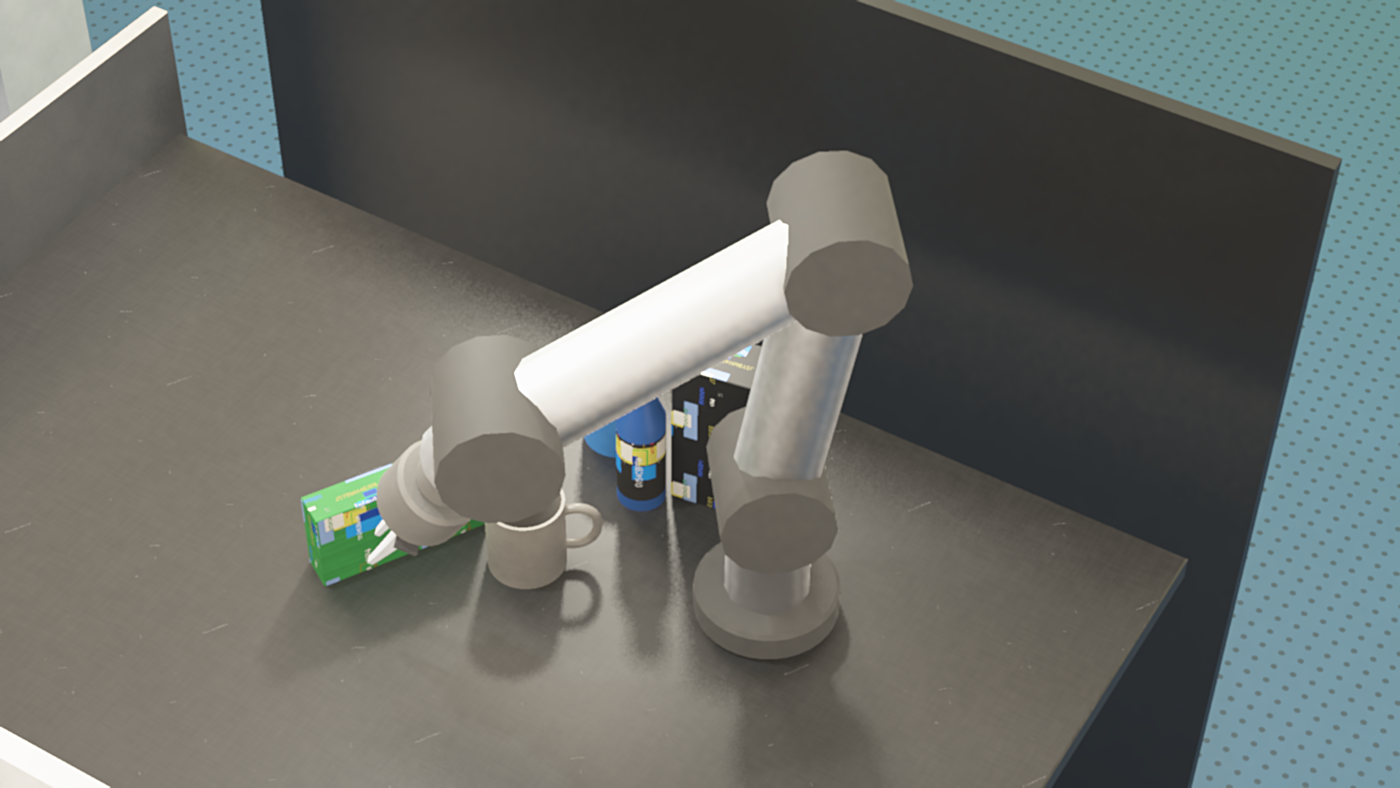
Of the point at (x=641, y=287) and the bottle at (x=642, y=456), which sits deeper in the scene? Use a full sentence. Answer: In this photo, of the point at (x=641, y=287) and the bottle at (x=642, y=456), the more distant one is the point at (x=641, y=287).
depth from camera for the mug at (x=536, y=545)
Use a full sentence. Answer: In this image, the depth of the mug at (x=536, y=545) is roughly 248 cm.
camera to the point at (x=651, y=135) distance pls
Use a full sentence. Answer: The camera is separated from the point at (x=651, y=135) by 288 cm.
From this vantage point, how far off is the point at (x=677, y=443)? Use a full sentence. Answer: The distance between the lens and the point at (x=677, y=443) is 256 cm.
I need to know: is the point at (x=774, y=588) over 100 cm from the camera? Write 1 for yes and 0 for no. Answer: 1
